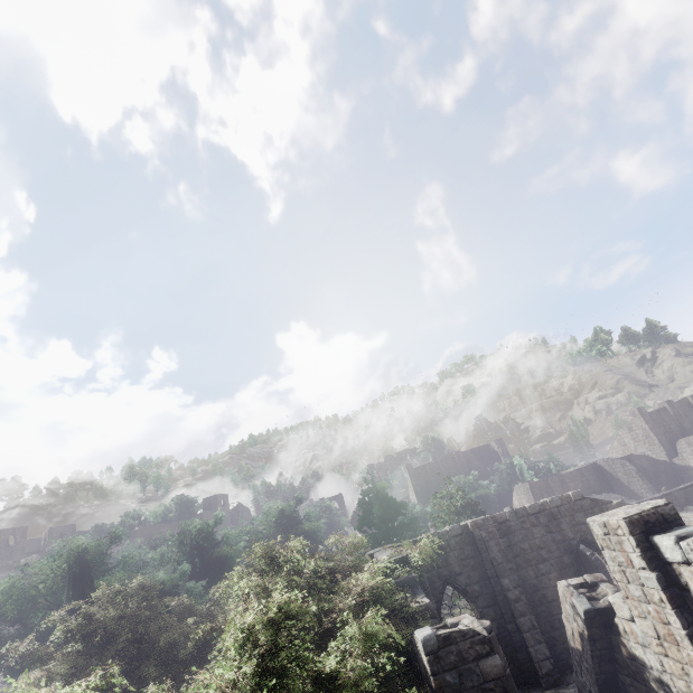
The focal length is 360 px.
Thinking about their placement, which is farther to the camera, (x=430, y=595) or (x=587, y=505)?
(x=587, y=505)

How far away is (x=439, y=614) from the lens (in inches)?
607

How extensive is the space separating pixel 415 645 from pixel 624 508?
19.5ft

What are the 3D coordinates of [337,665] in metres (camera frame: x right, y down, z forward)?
(-0.14, 5.10, 5.72)

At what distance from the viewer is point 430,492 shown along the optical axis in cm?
6365

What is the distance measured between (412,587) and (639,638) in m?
5.56

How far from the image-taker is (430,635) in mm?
6821

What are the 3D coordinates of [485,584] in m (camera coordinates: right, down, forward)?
(6.16, 10.63, 15.92)

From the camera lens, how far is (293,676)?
433 centimetres

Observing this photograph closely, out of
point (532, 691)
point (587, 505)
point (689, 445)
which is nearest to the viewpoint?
point (532, 691)

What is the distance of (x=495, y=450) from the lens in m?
73.2

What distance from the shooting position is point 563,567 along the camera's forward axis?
16.3 metres

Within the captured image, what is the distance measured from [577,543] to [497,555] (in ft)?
13.3

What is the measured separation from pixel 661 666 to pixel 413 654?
5788 millimetres

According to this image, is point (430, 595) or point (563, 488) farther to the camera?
point (563, 488)

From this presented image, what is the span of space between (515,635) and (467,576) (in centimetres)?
263

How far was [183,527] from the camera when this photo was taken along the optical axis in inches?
1566

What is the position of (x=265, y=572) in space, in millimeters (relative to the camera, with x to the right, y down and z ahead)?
(-2291, 6472, 10227)

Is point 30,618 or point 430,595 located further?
point 30,618

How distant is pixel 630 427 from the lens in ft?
164

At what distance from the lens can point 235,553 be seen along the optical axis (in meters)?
39.7

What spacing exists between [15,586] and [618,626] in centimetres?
3907

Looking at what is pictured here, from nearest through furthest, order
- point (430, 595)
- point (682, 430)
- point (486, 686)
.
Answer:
point (486, 686) < point (430, 595) < point (682, 430)
